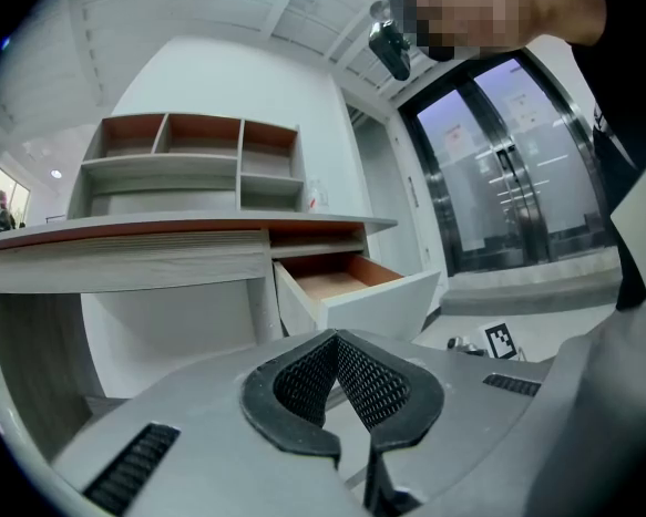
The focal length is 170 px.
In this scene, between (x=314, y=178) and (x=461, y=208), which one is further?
(x=461, y=208)

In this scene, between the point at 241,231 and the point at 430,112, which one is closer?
the point at 241,231

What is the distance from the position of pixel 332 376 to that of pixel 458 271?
2.059 metres

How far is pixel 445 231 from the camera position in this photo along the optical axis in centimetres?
158.7

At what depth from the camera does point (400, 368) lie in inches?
2.47

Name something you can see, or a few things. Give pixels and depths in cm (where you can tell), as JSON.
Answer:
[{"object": "drawer", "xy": [371, 297]}, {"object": "cubby shelf", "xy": [194, 165], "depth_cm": 45.3}]

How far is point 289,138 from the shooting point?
2.185 ft

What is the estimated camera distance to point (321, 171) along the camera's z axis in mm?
827

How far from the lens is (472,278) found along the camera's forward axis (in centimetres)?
128.7

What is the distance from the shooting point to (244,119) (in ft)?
1.664

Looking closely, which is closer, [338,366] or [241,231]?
[338,366]

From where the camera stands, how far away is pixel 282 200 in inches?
26.89

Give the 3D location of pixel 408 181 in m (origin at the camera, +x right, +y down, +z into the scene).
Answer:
(0.897, -0.814, 1.534)

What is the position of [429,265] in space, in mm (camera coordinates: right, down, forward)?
(1040, 75, 1471)

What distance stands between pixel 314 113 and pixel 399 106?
1.737m

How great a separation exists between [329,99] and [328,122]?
0.307 m

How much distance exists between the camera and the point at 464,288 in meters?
1.352

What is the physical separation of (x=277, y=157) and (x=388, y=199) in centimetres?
164.3
